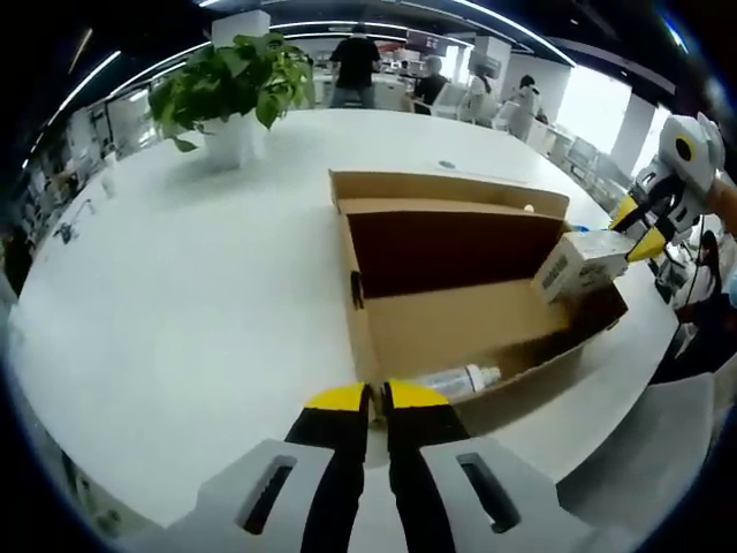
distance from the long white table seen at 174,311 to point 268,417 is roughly 17cm
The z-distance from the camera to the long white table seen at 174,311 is 20cm.
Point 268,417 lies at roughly 16cm from the camera.
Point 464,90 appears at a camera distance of 206cm.
